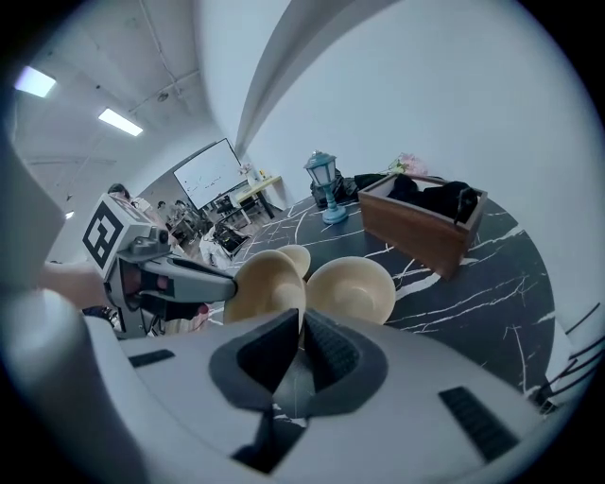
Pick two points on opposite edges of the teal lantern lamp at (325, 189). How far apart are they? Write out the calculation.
True span ≈ 19.1 cm
Edges: (317, 150), (333, 223)
Apparent span = √((333 - 317)² + (223 - 150)²) = 75 px
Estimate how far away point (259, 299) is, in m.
0.160
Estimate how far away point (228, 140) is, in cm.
224.2
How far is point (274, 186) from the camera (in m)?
2.068
